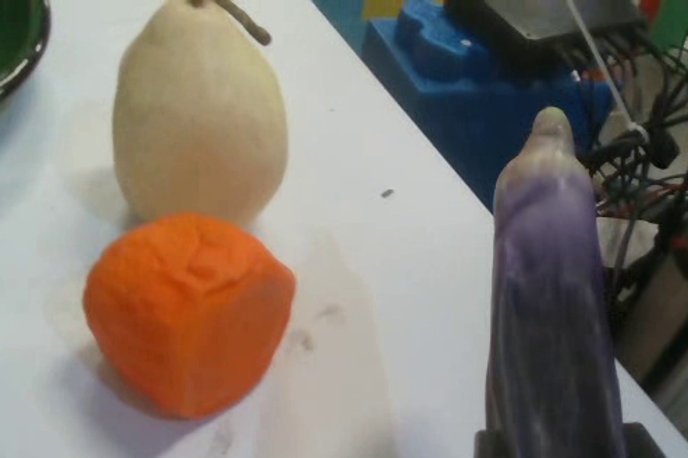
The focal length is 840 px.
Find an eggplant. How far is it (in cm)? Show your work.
Position in the image: (553, 396)
Endpoints: (488, 374), (612, 353)
Size in pixels = sqrt((612 - 488)^2 + (374 - 353)^2) = 126 px
Real size: about 2.6 cm
Depth = focal length * real size / size in pixels = 840 * 2.6 / 126 = 17.3 cm
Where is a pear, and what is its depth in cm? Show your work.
Position in the image: (201, 146)
Endpoints: (113, 112), (284, 112)
Size in pixels = 284 - 113 = 171 px
Real size: about 6.1 cm
Depth = focal length * real size / size in pixels = 840 * 6.1 / 171 = 30.0 cm
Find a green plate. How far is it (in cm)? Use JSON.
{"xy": [3, 31], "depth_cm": 38.2}
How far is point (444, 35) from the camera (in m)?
0.97
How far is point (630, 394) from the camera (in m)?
0.36
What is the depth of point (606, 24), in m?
1.01
